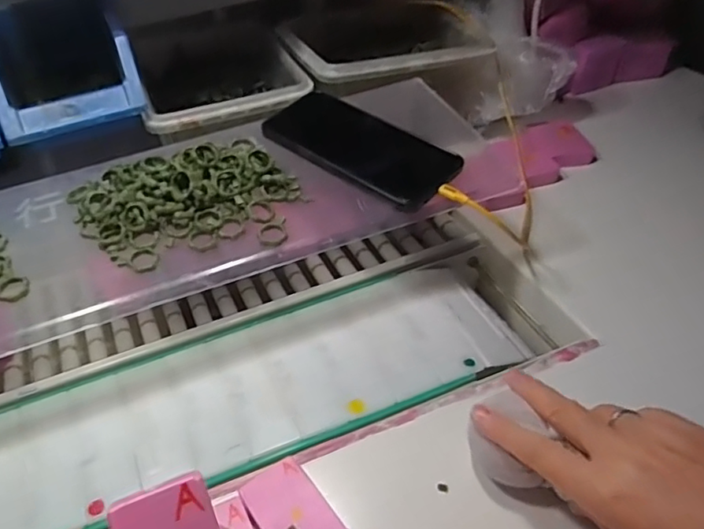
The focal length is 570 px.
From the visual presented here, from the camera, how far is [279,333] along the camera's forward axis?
0.465 metres

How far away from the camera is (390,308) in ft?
1.564

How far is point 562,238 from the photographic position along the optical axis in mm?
583

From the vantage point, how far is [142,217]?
0.397m

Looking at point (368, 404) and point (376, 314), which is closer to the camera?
point (368, 404)

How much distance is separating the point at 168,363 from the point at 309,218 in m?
0.172

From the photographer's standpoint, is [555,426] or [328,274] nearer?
[555,426]

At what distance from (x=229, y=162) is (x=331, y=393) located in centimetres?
19.2

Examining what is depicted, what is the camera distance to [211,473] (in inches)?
14.70

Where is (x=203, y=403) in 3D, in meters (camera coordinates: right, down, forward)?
(-0.113, 0.105, 0.413)

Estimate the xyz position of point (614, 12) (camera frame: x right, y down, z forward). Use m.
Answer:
(0.332, -0.325, 0.793)

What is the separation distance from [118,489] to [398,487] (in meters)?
0.187

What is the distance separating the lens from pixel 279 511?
34.9 centimetres

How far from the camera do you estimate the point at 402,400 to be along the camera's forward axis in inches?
16.73

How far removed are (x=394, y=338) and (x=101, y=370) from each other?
9.39 inches

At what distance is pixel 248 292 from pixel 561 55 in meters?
0.421

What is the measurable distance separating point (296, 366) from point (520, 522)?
18.3 cm

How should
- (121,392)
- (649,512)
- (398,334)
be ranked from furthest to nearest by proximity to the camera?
(398,334) > (121,392) > (649,512)

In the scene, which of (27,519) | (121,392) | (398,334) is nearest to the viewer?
(27,519)

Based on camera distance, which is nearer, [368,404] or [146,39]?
[368,404]

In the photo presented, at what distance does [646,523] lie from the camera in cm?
29.4

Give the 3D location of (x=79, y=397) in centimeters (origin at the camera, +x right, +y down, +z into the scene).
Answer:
(-21.2, 10.3, 41.2)

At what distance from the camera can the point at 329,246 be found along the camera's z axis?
41.4 cm
